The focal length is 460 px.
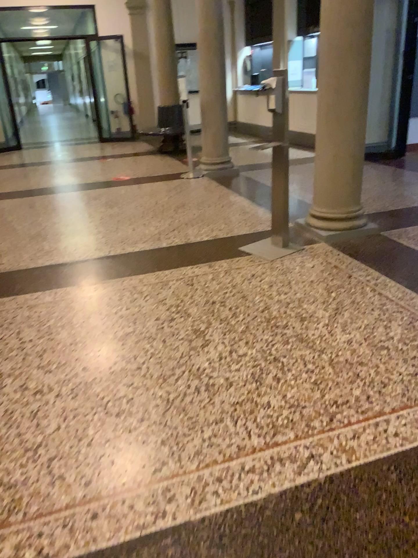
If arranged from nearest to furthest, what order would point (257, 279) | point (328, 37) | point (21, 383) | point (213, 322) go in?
point (21, 383), point (213, 322), point (257, 279), point (328, 37)

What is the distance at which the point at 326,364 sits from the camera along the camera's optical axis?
2.30 m

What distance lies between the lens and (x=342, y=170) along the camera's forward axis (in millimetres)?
3793

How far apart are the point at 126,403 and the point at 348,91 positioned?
287 cm

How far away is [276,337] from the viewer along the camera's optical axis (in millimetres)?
2564

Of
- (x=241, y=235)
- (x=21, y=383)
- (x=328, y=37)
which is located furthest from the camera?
(x=241, y=235)

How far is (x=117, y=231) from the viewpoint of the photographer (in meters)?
4.51

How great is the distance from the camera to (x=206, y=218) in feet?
15.3

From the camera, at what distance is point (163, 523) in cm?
151

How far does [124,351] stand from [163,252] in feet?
4.89

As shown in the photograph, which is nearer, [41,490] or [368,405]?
[41,490]

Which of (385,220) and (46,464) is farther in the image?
(385,220)

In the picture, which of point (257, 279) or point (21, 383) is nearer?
point (21, 383)

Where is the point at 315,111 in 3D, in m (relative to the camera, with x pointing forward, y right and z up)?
(3.73, 0.87, 1.30)

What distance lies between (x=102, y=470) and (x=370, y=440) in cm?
103

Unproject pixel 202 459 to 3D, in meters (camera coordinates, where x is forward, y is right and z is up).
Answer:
(1.75, -0.02, -0.70)

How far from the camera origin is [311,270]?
11.2 ft

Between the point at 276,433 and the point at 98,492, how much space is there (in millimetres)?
711

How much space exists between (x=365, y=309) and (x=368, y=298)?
0.16 m

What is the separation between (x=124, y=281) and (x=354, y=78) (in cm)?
233

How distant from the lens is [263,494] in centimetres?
159

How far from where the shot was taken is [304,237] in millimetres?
3975

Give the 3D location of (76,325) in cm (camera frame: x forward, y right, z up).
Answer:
(284, -81, -32)
